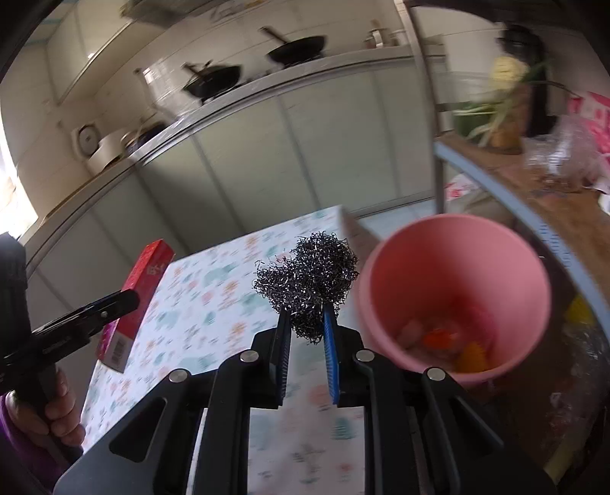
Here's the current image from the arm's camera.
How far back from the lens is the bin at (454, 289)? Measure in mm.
Around 316 mm.
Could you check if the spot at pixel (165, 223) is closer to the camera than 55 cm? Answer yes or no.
no
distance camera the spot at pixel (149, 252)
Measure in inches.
I'd estimate 7.8 in.
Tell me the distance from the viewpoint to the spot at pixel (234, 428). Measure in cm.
4.6 cm or so.
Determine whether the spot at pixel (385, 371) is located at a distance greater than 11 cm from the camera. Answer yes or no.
no
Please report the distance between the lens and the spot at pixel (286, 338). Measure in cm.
I'd say 9.4 cm.
